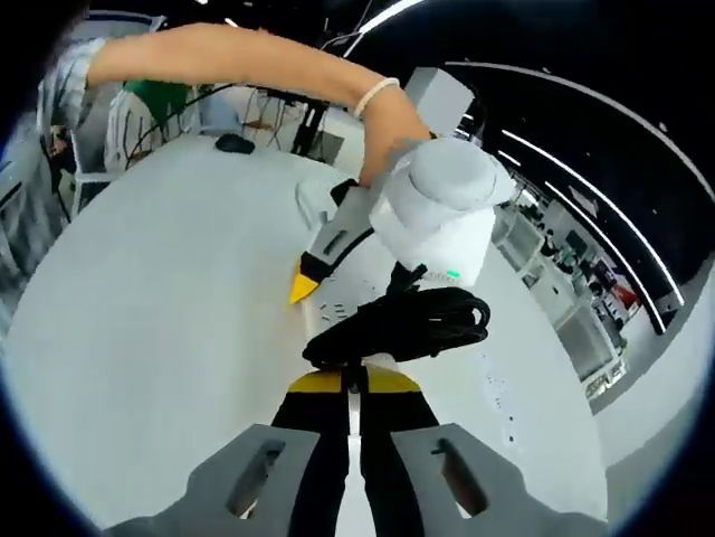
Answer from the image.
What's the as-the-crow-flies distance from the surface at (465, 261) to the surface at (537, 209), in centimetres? 569 cm
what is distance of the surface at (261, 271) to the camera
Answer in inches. 10 in
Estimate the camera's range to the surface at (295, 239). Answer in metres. 0.32 m
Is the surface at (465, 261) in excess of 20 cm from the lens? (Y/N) N
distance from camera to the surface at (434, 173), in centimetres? 9 cm
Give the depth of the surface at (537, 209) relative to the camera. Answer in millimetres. 4012 mm
